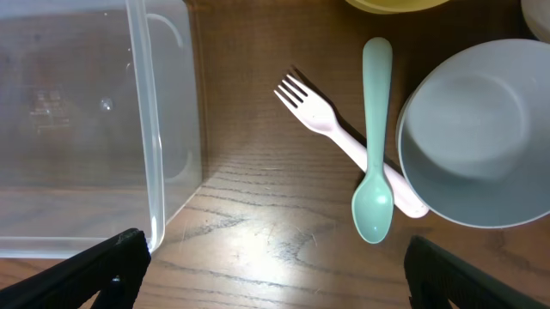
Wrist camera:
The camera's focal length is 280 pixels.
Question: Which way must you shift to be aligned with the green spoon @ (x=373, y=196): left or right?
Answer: right

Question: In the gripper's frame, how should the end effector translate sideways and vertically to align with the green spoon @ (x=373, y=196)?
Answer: Right: 8.3 cm, then down: 5.7 cm.

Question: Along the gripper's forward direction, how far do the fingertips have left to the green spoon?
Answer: About 12.3 cm.

